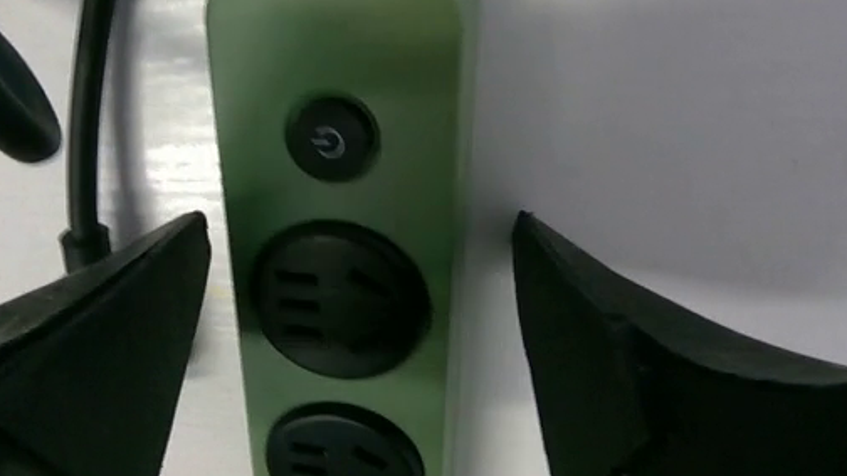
**Question:** Calling sorted(objects, key=lambda o: o.y) on pixel coordinates with y pointing down, which is last, the round power button near <331, 140> or the green power strip?
**Answer:** The round power button.

**Question:** Would a line sliding down from the top of the photo reach the round power button near <331, 140> before the green power strip?
**Answer:** No.

